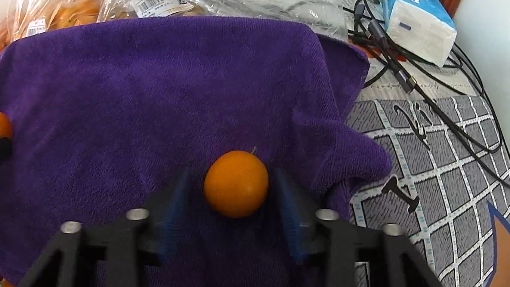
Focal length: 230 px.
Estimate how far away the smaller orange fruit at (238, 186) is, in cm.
10.8
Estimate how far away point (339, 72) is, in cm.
15.9
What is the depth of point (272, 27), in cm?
15.6
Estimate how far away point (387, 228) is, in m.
0.062
